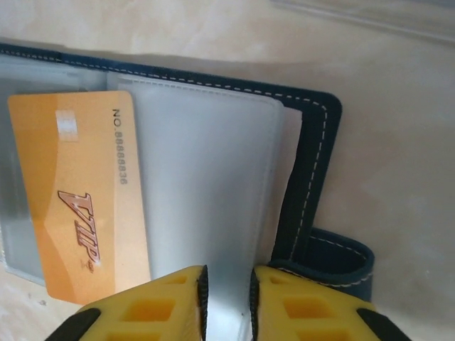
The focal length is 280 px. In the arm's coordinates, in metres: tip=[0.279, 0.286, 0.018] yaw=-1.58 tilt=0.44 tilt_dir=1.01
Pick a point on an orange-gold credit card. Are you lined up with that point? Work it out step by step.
Orange-gold credit card: at (76, 145)
Going straight down, the gripper lands at: (234, 271)
Offset right in the image ≈ -0.058 m
Offset up in the image ≈ 0.042 m
Image right, in the arm's axes = (cos(yaw), sin(yaw)) = (cos(-1.58), sin(-1.58)) = (-0.009, -1.000)
Image up, in the arm's axes = (-sin(yaw), cos(yaw)) = (1.000, -0.009)
Move = offset right × image right + offset up × image up = -0.058 × (-0.009, -1.000) + 0.042 × (1.000, -0.009) = (0.043, 0.058) m
New position = tip + move = (0.279, 0.286) + (0.043, 0.058) = (0.322, 0.344) m
Length of the move = √(0.043² + 0.058²) = 0.072 m
Lined up (within 0.02 m)? 0.072 ≥ 0.02, so no
